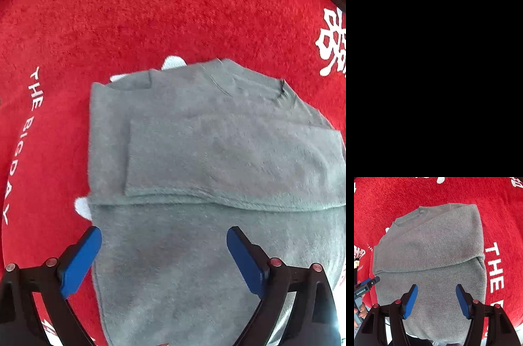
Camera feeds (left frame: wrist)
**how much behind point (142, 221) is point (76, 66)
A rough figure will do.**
4 cm, approximately.

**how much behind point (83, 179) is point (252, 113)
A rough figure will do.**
4 cm, approximately.

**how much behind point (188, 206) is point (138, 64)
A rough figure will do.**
5 cm, approximately.

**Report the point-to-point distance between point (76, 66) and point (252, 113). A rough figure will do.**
~29 cm

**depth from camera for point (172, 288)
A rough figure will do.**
13 cm or so.

